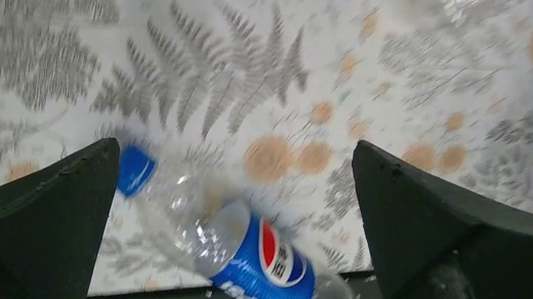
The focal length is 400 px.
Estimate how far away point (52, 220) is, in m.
0.097
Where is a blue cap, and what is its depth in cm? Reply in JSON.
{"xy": [137, 166], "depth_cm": 25.1}
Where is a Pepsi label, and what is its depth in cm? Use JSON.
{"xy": [270, 276], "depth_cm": 27.6}
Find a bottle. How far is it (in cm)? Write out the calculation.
Pixel: (208, 232)
Edges: (209, 278), (257, 217)
Apparent span = √((257 − 209)² + (278 − 217)²) = 78 px
Real span ≈ 5.2 cm
Distance from the camera = focal length × real span / apparent span = 400 × 5.2 / 78 = 26.7 cm
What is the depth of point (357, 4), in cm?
30.3
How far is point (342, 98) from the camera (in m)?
0.321
